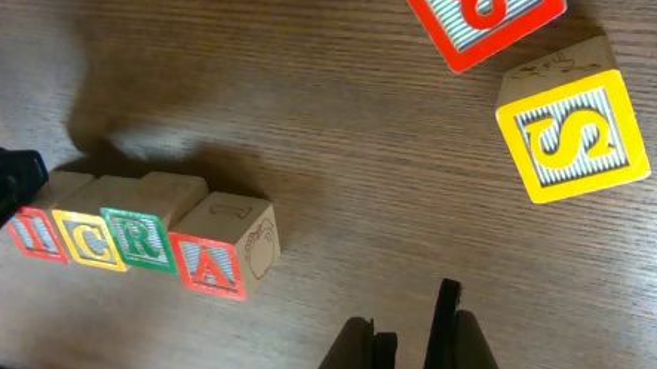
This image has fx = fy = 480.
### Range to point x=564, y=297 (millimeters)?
176 mm

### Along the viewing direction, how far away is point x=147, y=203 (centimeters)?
20.2 cm

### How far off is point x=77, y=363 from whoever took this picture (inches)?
14.2 in

